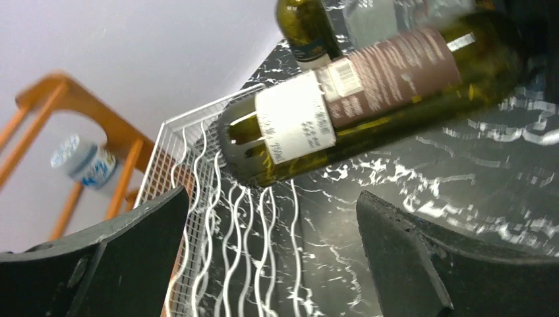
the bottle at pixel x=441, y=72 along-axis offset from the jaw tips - 7 centimeters.
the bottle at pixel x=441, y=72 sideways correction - Right by 10 centimeters.
